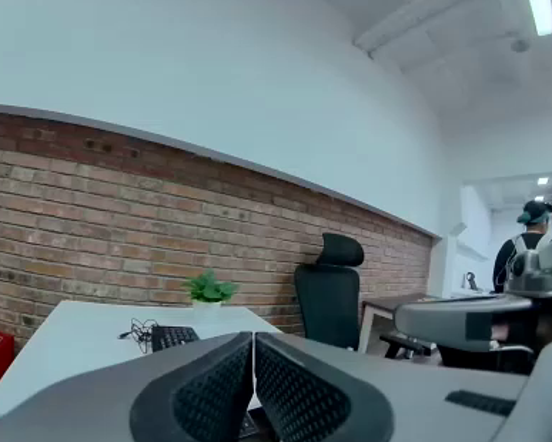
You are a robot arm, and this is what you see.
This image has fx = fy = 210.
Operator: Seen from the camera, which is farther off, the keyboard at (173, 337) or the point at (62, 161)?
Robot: The point at (62, 161).
